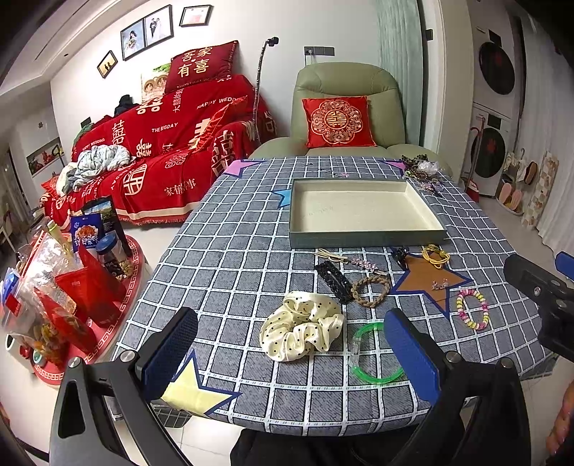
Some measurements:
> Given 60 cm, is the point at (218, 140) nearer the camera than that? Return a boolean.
false
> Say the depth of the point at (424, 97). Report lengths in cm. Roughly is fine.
Estimated at 111 cm.
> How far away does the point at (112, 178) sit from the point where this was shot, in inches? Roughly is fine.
About 51 in from the camera.
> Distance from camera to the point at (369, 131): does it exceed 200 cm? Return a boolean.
false
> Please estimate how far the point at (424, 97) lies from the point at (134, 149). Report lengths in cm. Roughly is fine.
Approximately 243 cm.
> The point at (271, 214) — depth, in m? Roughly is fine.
It's roughly 0.47 m from the lens.
